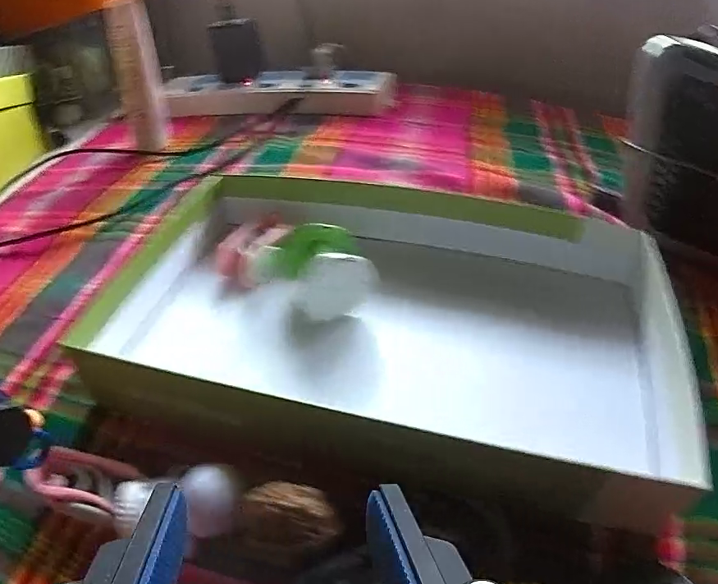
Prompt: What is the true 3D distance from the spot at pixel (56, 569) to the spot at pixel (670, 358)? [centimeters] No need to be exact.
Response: It comes to 25 cm.

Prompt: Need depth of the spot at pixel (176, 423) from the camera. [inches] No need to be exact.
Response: 7 in.

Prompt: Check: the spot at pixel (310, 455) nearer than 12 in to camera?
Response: Yes

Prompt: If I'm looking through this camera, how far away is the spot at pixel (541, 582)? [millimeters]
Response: 138 mm or so.

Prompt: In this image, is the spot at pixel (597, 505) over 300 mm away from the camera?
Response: No

